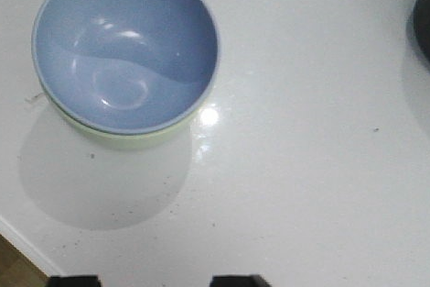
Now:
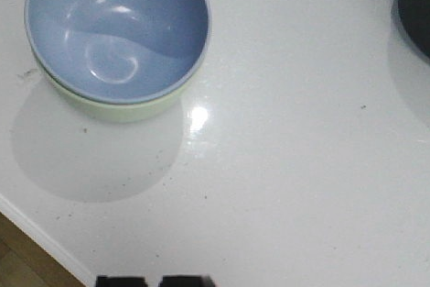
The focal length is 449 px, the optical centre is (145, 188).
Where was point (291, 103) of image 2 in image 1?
[302, 126]
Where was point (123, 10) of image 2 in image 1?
[130, 35]
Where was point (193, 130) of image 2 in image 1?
[201, 154]
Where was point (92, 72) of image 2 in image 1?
[101, 99]
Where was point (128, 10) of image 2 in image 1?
[136, 35]
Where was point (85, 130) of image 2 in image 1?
[92, 156]
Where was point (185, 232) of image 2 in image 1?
[194, 261]
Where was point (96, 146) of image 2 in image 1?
[104, 172]
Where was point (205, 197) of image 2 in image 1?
[214, 225]
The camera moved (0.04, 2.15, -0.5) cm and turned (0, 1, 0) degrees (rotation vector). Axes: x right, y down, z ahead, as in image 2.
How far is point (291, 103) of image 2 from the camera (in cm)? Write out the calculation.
Same point in image 1: (302, 126)
Lens distortion: small
With the camera's turn undone = (302, 126) rotated by (0, -1, 0) degrees = (293, 126)
Disparity in y = 126 - 103 = 23 px
Pixels from centre = 126 - 188 = -62 px
Depth = (focal length · move down - pixels from centre · move ahead) / disparity = (449 · 2.15 - (-62) · (-0.5)) / 23 = (965.35 - 31) / 23 = 934.35 / 23 = 40.6 cm
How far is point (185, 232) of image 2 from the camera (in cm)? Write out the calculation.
Same point in image 1: (194, 261)
Lens distortion: small
With the camera's turn undone = (194, 261) rotated by (0, -1, 0) degrees = (186, 261)
Disparity in y = 261 - 232 = 29 px
Pixels from centre = 261 - 188 = 73 px
Depth = (focal length · move down - pixels from centre · move ahead) / disparity = (449 · 2.15 - 73 · (-0.5)) / 29 = (965.35 - (-36.5)) / 29 = 1001.85 / 29 = 34.5 cm
